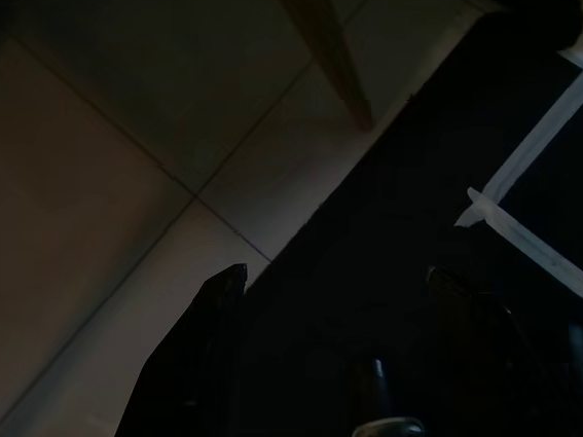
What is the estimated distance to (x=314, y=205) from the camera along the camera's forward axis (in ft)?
1.913

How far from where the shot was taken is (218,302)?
8.8 centimetres

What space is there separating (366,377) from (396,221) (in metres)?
0.203

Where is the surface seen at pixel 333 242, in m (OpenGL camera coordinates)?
(0.057, -0.032, -0.569)

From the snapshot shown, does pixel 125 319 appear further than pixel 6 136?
No

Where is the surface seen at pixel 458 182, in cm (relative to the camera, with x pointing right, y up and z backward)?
(22.3, 4.8, -55.2)

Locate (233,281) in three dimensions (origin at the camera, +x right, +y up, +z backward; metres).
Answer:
(-0.014, -0.015, -0.101)

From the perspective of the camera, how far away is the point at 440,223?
0.547 m

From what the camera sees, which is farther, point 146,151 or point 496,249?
point 146,151

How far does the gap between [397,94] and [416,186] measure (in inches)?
5.46

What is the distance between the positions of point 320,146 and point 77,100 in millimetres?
436

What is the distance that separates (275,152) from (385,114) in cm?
16.5

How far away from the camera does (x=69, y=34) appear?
76.7 cm

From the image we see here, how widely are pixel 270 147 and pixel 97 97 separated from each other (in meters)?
0.332

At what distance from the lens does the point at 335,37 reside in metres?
0.391

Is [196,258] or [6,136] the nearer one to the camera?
[196,258]

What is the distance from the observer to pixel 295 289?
56.7 centimetres

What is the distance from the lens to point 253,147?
2.015 ft

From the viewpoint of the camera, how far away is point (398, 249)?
551 mm

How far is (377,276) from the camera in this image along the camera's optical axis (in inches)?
21.65

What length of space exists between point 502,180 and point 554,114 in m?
0.118
